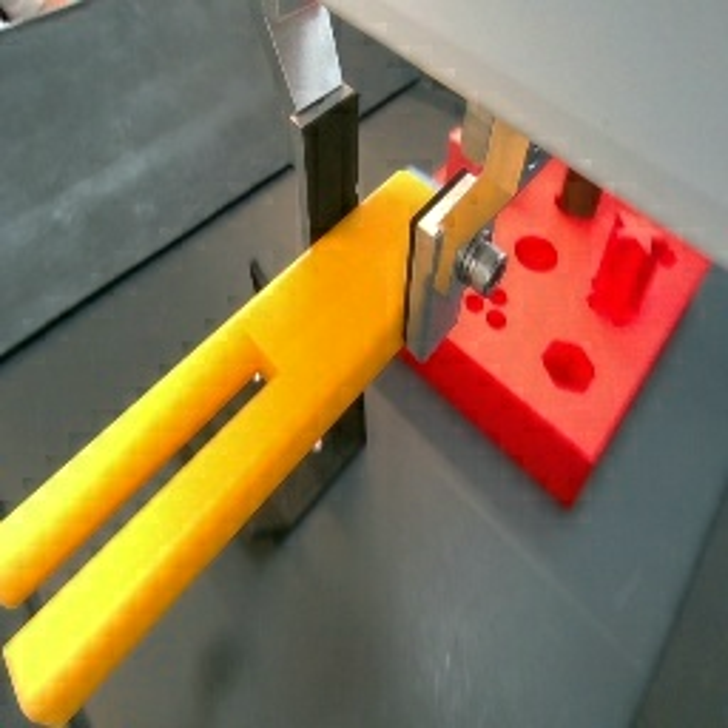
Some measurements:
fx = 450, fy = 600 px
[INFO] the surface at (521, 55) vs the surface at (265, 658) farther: The surface at (265, 658)
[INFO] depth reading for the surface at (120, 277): 462 mm
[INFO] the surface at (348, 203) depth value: 160 mm
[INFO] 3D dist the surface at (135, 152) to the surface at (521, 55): 502 mm
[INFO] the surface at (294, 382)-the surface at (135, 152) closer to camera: The surface at (294, 382)
